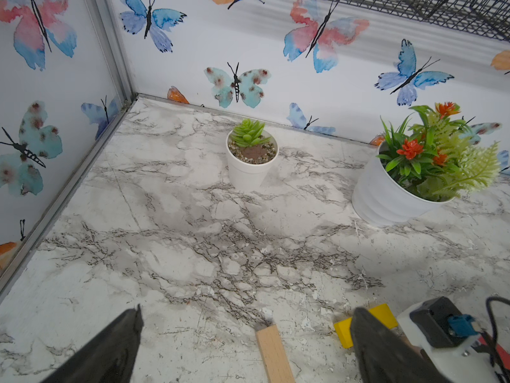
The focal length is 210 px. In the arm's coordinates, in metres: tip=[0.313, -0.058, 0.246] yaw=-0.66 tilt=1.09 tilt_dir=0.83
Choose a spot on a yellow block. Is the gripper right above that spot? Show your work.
Yellow block: at (343, 326)
Where the gripper would land: (213, 345)
Gap right in the picture ≈ 0.182 m
Gap up in the picture ≈ 0.021 m
Picture right, in the arm's axes = (cos(yaw), sin(yaw)) = (cos(-0.66), sin(-0.66)) = (0.790, -0.613)
Picture up, in the arm's axes = (-sin(yaw), cos(yaw)) = (0.613, 0.790)
Move = gap right × picture right + gap up × picture up = 0.182 × (0.790, -0.613) + 0.021 × (0.613, 0.790) = (0.157, -0.095) m
Target = tip + move = (0.313, -0.058) + (0.157, -0.095) = (0.470, -0.153) m
Length of the move = √(0.157² + (-0.095)²) = 0.184 m
Lined up (within 0.02 m)? 0.184 ≥ 0.02, so no
